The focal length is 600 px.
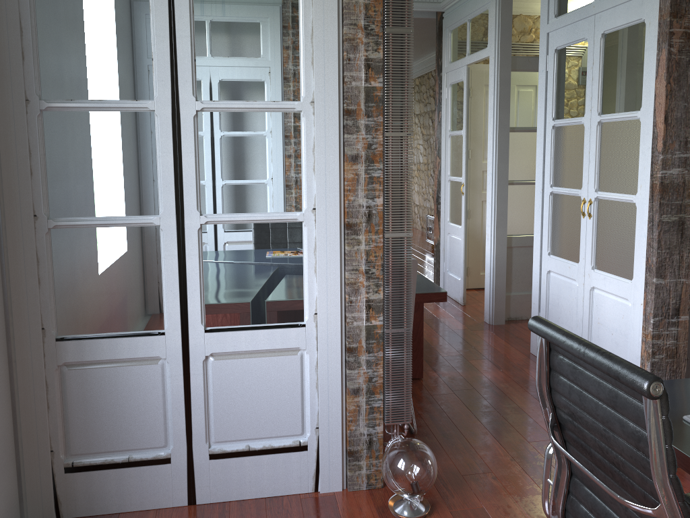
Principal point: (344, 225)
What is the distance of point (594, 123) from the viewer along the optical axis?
3409 millimetres

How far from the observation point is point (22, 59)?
6.96 feet

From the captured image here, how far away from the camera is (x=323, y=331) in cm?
242

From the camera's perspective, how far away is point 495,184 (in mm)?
4788

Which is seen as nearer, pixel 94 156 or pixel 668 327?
pixel 94 156

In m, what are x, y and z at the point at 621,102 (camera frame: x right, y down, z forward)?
(1.48, -0.66, 3.19)

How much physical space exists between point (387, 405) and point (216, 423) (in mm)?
703

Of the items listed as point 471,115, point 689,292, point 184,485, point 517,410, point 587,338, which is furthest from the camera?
point 471,115

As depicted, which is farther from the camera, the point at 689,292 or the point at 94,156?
the point at 689,292

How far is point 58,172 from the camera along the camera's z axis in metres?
2.20

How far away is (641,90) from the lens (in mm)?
3027

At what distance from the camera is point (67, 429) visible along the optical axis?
2315mm

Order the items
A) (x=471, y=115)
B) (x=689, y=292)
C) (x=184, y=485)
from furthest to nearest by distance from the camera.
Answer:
(x=471, y=115), (x=689, y=292), (x=184, y=485)

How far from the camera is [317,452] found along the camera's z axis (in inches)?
98.0

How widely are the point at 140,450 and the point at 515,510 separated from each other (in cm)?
151

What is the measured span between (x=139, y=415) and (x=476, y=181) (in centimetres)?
445

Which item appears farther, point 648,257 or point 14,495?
point 648,257

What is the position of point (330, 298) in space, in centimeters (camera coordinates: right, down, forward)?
(-6, 29, 241)

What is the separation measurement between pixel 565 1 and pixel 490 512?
2.97 m

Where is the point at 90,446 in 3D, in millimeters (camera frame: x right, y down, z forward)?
(-996, 866, 2337)

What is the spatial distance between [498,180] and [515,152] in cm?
31

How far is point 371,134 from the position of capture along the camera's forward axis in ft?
7.71

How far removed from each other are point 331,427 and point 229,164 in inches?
45.4
